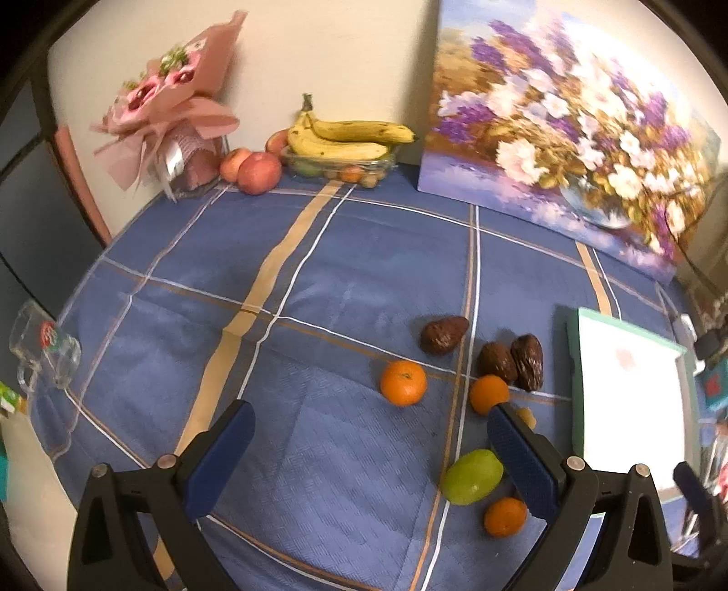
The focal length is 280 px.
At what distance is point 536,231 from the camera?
37.5cm

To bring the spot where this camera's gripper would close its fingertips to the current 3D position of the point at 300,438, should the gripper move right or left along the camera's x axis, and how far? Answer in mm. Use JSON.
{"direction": "left", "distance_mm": 57}

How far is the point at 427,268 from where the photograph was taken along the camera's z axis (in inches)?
12.50

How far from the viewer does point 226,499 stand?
178 mm

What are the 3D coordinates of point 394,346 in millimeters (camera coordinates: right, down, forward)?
(25, 26, 264)

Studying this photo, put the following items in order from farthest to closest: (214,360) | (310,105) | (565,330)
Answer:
(310,105) → (565,330) → (214,360)

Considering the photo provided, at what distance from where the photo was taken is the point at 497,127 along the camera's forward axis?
304 mm

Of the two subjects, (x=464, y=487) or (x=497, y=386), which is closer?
(x=464, y=487)

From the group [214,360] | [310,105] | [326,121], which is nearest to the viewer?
[214,360]

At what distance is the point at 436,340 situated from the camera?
0.24m

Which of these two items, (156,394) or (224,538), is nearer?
(224,538)

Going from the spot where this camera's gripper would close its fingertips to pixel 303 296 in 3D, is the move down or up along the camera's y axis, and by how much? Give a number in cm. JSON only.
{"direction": "up", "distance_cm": 5.9}

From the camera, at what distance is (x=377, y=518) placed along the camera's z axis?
17.9 centimetres

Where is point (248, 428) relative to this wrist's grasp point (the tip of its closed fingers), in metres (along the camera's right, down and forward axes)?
(-0.046, 0.007, -0.036)

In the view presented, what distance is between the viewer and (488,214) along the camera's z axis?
15.32 inches

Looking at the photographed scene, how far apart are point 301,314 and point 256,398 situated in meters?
0.10

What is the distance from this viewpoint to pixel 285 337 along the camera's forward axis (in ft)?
0.87

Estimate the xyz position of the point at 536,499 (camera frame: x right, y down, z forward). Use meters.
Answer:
(0.052, 0.056, 0.062)

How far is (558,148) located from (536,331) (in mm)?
289

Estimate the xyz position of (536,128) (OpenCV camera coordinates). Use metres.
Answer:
(0.247, -0.280, 0.283)

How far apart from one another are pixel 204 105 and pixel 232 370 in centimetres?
38.3

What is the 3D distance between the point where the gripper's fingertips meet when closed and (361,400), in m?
0.11

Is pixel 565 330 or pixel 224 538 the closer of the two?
pixel 224 538

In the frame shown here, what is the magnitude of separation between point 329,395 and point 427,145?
1.225 feet

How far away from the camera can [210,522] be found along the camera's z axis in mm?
163

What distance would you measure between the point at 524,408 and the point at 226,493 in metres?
0.28

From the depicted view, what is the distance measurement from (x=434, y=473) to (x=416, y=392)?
72mm
